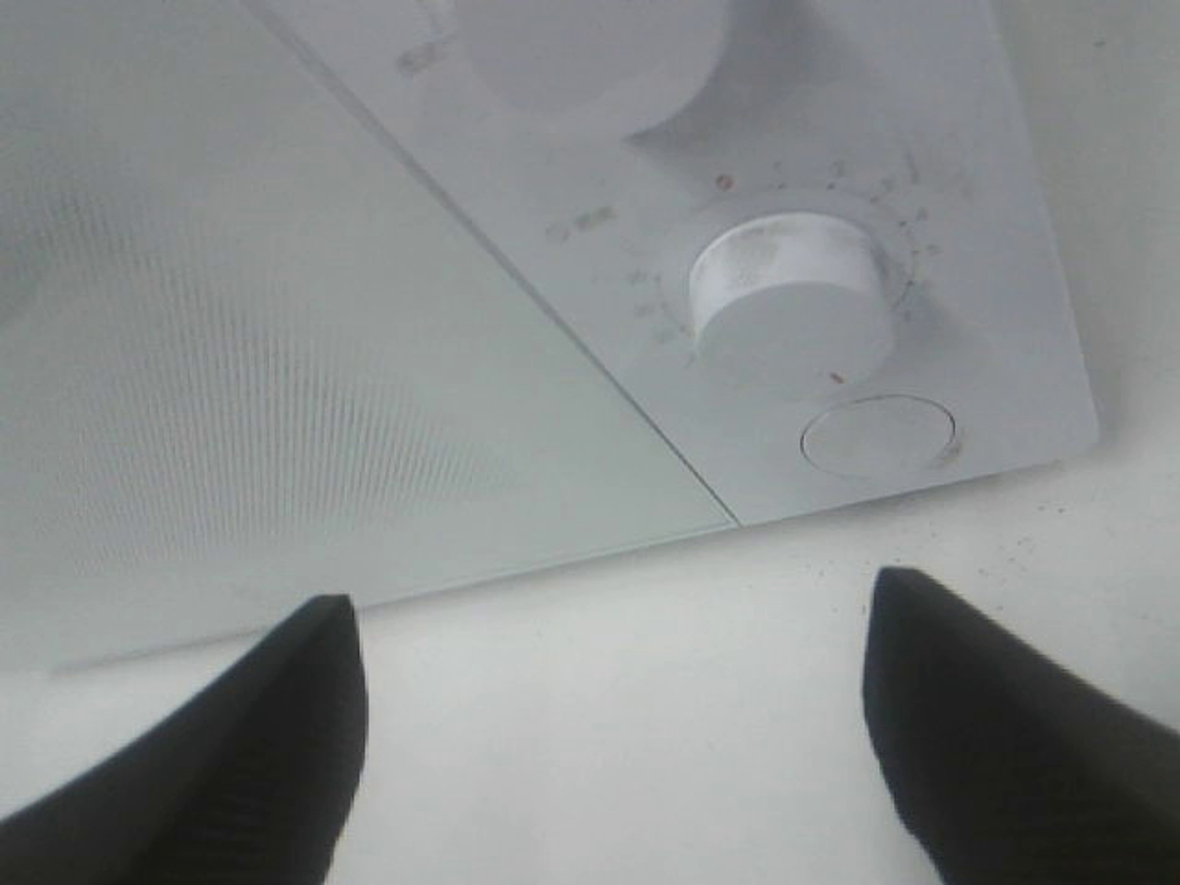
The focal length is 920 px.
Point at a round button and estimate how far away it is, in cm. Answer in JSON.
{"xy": [878, 437], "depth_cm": 21.7}
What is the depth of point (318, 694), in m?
0.100
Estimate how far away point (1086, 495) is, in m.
0.239
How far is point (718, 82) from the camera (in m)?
0.141
